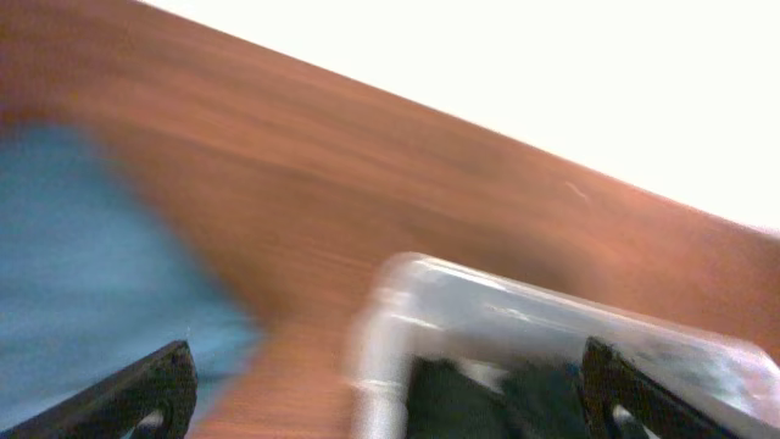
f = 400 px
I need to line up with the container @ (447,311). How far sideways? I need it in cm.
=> 5.4 to the right
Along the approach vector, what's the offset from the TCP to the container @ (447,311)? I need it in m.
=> 0.227
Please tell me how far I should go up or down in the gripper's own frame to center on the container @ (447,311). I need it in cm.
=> 16.9 down
